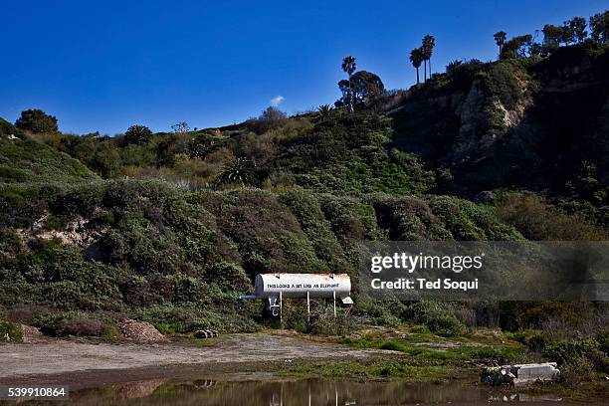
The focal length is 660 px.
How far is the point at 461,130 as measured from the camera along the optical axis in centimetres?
6319

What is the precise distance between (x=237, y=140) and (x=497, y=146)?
30.4 m

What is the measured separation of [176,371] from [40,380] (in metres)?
3.37

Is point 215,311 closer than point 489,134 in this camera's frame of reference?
Yes

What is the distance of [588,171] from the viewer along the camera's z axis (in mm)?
52750

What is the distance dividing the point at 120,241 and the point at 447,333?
15499mm

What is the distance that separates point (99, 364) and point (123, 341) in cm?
502

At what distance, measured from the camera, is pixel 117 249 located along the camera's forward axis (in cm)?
3092

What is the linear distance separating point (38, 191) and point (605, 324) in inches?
1038

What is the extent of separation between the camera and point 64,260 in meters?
29.6

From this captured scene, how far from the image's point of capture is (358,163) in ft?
204

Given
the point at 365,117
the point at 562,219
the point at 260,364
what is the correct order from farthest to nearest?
1. the point at 365,117
2. the point at 562,219
3. the point at 260,364

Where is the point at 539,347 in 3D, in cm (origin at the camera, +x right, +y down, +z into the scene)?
(684, 421, 1920)

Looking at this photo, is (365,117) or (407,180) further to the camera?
(365,117)

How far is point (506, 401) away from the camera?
12.6 meters

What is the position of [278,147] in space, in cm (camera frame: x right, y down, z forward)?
(-279, -585, 7006)

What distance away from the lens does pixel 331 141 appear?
66.2m

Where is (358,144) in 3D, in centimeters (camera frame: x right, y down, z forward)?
(545, -584, 6638)

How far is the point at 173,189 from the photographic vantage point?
3672 cm

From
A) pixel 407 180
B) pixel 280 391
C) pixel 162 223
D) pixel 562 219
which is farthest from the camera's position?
pixel 407 180

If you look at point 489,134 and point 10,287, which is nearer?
point 10,287

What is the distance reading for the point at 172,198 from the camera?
118 feet

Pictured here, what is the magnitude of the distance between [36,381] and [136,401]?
3.07 m
